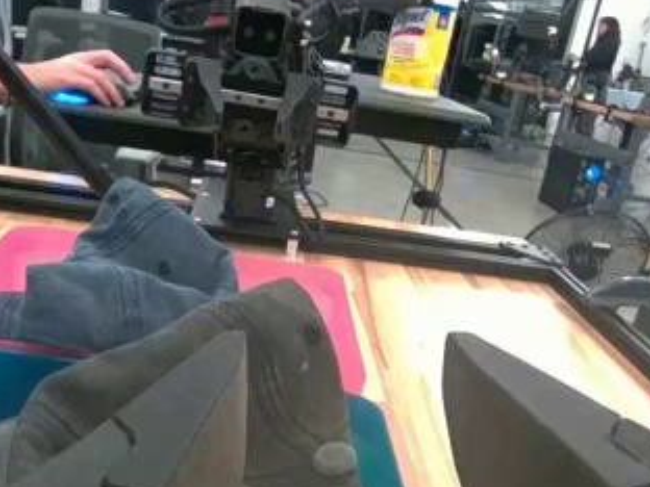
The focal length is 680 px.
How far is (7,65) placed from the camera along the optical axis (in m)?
0.68

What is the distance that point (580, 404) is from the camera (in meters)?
0.08

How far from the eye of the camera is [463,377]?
0.320ft

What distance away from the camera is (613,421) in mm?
76

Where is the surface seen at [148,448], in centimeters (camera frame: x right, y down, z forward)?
(-1.7, 2.0, 6.5)

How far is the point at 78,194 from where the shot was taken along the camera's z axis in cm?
76.7

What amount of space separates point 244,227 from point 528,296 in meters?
0.32

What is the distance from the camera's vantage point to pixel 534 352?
62.5 centimetres

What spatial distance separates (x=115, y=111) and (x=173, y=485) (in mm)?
1020

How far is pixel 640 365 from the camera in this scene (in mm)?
629

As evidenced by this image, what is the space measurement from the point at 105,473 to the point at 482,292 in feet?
2.35

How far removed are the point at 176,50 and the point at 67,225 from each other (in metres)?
0.24

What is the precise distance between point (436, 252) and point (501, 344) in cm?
19.6

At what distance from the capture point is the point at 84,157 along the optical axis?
0.72 meters

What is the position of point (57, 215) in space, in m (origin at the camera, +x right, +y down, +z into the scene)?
(-0.297, -0.031, 0.731)

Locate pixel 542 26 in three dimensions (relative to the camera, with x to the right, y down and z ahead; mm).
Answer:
(1547, -1555, 4884)

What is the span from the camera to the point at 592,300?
731 millimetres
